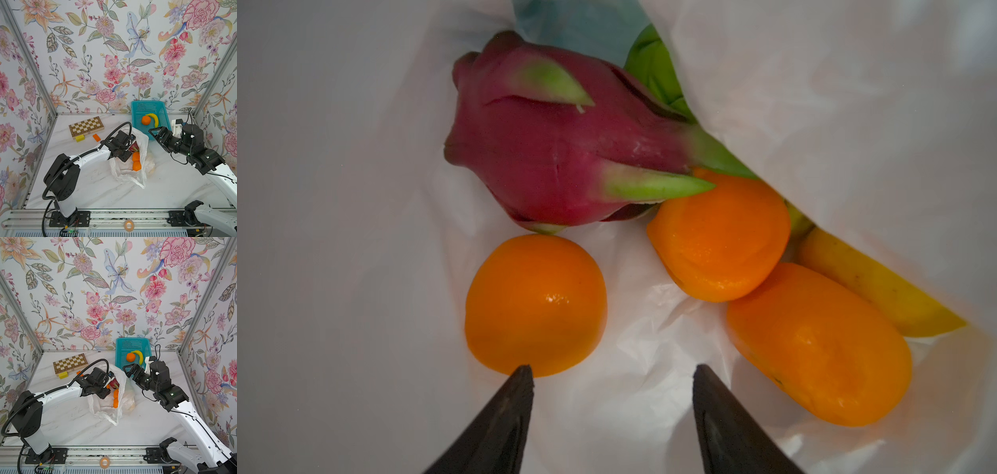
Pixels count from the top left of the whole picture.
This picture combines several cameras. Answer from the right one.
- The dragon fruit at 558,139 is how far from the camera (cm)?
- around 10.9 cm
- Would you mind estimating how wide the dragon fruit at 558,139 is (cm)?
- around 11.2 cm
